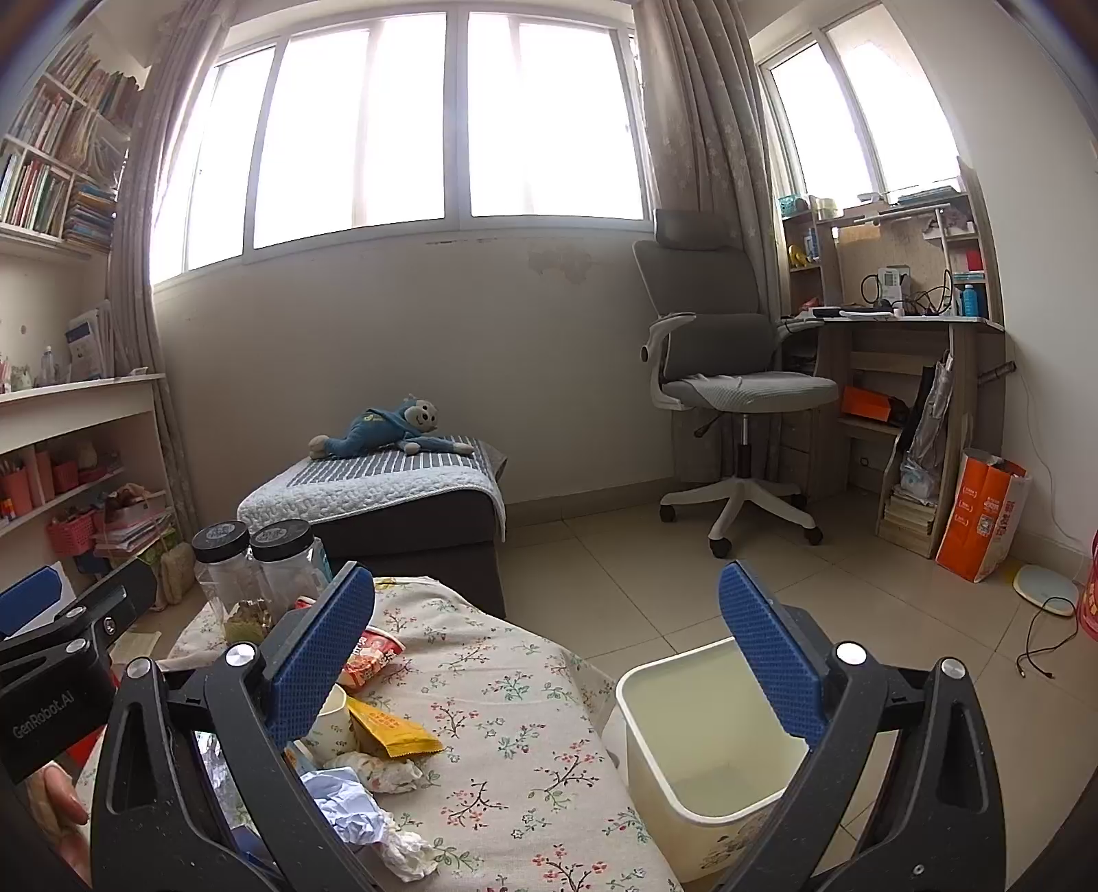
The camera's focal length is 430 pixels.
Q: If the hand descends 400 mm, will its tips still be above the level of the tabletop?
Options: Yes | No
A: No
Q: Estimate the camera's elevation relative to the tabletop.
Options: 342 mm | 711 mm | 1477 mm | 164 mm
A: 342 mm
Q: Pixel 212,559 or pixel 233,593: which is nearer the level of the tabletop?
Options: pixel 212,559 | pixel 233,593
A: pixel 233,593
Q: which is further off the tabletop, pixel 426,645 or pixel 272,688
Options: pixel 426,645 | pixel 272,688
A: pixel 272,688
